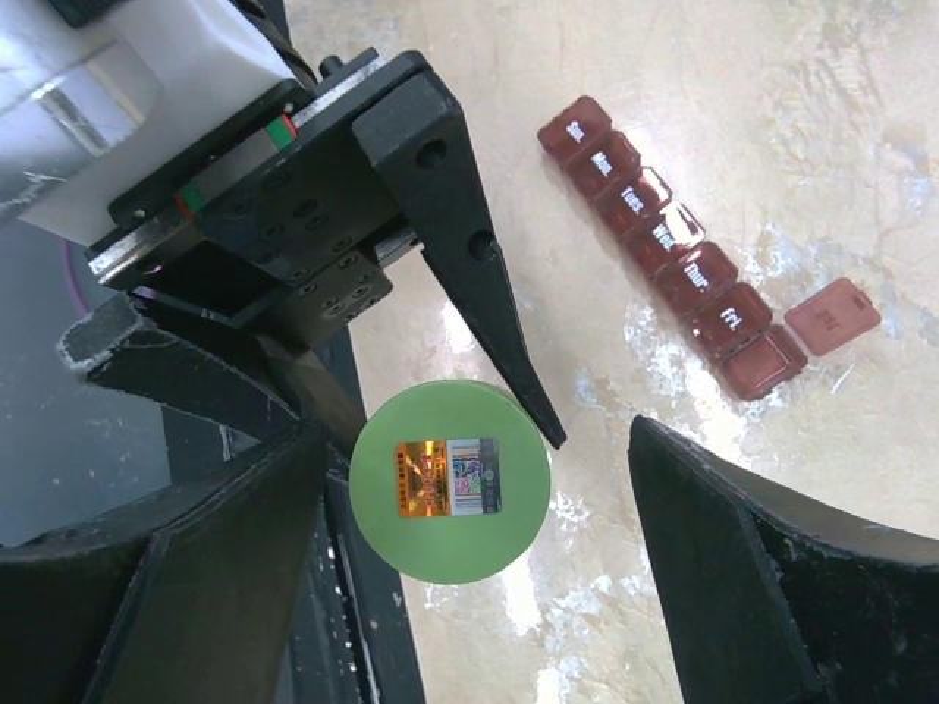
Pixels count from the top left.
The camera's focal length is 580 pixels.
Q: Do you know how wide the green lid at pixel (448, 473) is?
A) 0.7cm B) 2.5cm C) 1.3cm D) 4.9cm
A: D)
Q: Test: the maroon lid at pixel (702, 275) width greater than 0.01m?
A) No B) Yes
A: B)
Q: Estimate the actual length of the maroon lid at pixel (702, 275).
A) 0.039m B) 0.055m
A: A)
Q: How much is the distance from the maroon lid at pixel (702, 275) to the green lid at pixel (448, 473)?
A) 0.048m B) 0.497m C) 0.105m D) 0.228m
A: D)
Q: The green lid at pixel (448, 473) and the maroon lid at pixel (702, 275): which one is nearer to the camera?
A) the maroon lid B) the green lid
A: B)
